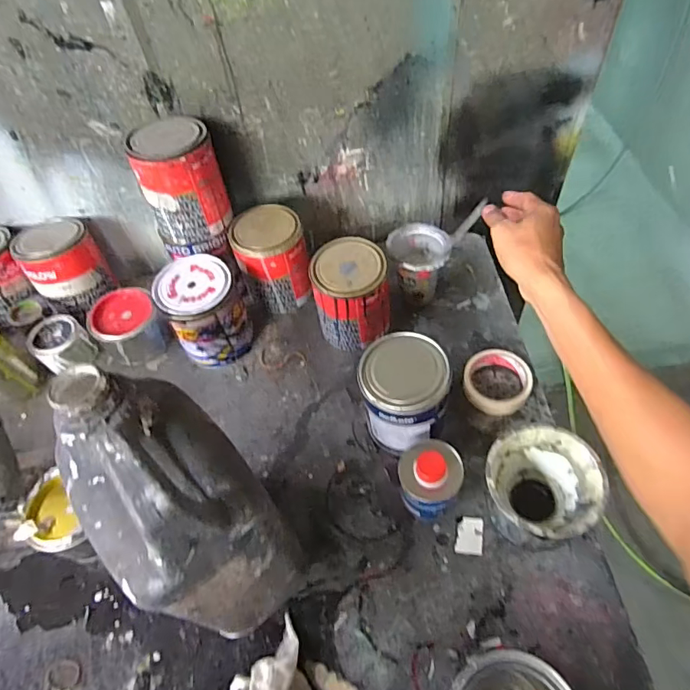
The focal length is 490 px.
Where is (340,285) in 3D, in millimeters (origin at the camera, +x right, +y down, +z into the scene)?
(-3, -80, 665)

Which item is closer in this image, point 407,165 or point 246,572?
point 246,572

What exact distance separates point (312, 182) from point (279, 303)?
21.2 centimetres

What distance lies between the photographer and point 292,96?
70.8 cm

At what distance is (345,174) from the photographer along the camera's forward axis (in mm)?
815

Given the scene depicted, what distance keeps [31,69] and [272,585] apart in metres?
0.689

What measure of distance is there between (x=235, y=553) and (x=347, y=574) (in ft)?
0.814

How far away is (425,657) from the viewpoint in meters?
0.509

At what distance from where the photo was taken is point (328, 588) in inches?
22.13

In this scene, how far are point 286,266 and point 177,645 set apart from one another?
0.498m

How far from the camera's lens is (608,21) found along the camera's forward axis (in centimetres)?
66.1

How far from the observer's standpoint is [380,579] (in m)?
0.563

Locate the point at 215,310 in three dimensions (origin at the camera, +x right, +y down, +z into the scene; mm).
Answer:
(-169, -45, 666)

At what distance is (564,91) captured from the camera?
2.412 feet

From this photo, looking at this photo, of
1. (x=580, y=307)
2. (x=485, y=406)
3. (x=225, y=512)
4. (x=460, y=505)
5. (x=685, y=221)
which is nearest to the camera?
(x=225, y=512)

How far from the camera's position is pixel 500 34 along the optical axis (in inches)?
26.31

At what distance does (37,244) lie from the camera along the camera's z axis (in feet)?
2.532

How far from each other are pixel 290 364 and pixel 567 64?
0.604 metres

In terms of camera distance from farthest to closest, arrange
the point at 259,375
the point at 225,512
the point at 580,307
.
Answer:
1. the point at 259,375
2. the point at 580,307
3. the point at 225,512

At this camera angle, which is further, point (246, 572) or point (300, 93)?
point (300, 93)

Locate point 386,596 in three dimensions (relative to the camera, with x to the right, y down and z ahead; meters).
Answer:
(0.050, 0.290, 0.551)

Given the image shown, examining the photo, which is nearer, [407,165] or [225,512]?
[225,512]

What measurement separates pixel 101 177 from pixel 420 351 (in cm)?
56.8
